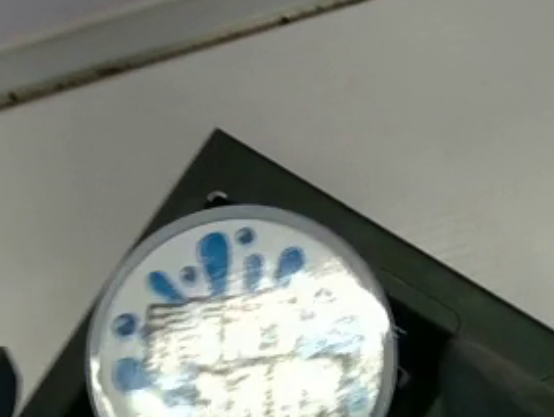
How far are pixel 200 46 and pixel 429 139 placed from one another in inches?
4.55

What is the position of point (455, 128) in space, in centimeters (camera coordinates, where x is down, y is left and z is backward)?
(-3.5, -7.9, -34.8)

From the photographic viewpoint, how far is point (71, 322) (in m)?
0.326

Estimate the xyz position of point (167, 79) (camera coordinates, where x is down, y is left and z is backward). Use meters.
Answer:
(-0.059, 0.051, -0.359)

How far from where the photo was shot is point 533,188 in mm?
340

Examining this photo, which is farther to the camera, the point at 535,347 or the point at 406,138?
the point at 406,138

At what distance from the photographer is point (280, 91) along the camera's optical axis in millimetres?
356

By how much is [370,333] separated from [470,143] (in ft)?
0.677

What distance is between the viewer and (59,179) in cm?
34.6

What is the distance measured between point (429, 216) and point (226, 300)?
19.2 cm

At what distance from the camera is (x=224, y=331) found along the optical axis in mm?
159

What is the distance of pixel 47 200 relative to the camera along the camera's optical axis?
0.343m

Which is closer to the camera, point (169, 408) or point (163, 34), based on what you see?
point (169, 408)

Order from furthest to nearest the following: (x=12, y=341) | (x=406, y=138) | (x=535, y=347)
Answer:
(x=406, y=138) → (x=12, y=341) → (x=535, y=347)

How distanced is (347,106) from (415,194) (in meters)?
0.051

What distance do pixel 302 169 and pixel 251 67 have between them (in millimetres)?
55

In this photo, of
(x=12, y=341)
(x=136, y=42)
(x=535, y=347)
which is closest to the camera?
(x=535, y=347)

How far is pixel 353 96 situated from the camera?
0.354 m

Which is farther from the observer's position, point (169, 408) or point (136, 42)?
point (136, 42)

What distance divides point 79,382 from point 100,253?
0.146 metres

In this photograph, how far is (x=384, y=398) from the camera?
15.6 cm

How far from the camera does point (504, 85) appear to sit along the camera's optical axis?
35.4 cm

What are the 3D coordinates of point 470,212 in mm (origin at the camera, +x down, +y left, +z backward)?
(2, -83, -337)
